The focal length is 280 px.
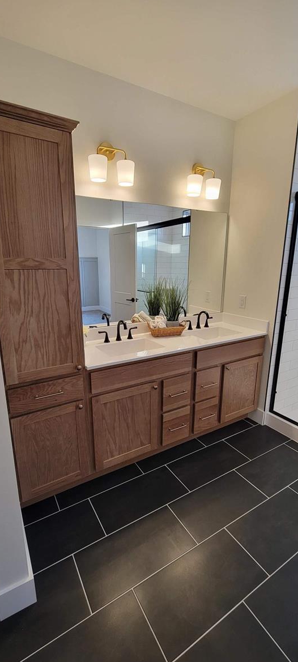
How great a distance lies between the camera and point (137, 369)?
5.95 ft

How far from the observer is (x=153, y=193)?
7.24 feet

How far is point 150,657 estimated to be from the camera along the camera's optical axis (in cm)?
107

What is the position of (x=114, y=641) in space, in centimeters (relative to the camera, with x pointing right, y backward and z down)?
(-14, -110, 121)

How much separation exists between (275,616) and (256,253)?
229 cm

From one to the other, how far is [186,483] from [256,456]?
64 centimetres

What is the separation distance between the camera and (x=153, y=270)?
241 cm

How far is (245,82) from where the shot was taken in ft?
6.35

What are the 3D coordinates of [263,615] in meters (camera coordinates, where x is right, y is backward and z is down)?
(0.48, -1.20, 1.20)

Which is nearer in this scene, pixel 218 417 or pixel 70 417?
pixel 70 417

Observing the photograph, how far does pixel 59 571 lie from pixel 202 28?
9.26 ft

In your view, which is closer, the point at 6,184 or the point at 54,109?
the point at 6,184

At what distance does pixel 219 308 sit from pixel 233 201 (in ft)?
3.26

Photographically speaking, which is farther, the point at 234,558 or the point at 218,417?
the point at 218,417

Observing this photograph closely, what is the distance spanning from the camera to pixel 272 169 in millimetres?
2231

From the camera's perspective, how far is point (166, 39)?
5.08 feet

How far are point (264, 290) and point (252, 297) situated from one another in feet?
0.45

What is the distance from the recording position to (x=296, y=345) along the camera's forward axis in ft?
8.61

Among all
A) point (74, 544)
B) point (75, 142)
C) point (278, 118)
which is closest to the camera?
point (74, 544)

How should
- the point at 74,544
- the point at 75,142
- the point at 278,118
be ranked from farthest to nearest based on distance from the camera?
the point at 278,118, the point at 75,142, the point at 74,544

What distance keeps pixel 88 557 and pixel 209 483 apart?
34.1 inches

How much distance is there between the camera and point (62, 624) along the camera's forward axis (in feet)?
3.79

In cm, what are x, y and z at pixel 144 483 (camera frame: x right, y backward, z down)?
(-3, -190, 102)
